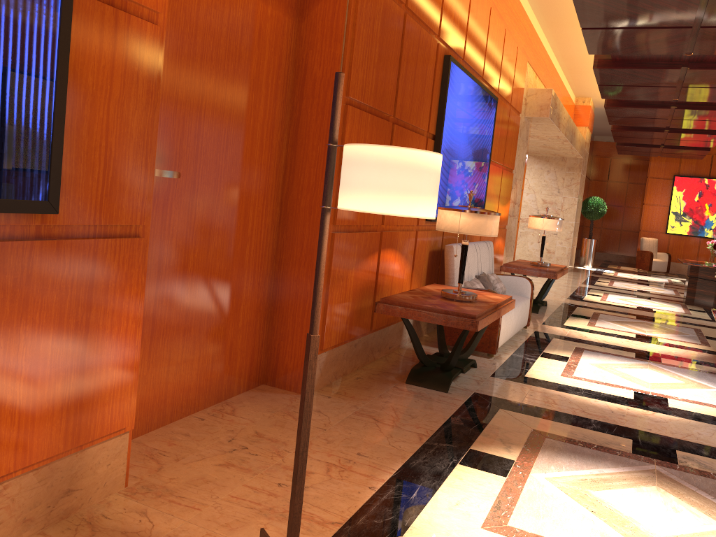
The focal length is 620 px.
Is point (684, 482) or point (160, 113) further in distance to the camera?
point (684, 482)

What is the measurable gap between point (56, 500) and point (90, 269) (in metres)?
0.85

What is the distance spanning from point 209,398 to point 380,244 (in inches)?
68.4

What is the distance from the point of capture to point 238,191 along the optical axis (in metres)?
3.53

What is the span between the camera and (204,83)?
316cm

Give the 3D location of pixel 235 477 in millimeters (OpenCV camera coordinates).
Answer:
(-540, 1030, 2725)

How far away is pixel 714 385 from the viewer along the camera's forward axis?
5.29 m

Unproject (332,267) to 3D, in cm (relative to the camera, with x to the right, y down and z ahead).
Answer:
(-16, 15, 392)

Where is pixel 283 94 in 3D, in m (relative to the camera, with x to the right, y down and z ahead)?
(-0.46, -0.93, 3.83)

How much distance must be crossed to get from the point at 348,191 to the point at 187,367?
6.39ft

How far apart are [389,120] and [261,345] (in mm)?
1845

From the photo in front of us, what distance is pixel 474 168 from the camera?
6.62 metres

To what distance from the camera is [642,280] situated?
14.7m

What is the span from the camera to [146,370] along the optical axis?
304 cm

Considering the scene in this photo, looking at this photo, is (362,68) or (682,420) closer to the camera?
(362,68)

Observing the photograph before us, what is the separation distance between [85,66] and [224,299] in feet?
5.77

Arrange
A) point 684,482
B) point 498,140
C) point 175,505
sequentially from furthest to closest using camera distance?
point 498,140 > point 684,482 > point 175,505

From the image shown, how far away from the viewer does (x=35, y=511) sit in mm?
2150

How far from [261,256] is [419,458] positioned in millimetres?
1528

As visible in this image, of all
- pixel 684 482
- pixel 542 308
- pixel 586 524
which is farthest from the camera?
pixel 542 308

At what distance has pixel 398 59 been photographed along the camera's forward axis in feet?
14.6

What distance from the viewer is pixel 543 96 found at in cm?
922

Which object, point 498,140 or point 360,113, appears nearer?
point 360,113
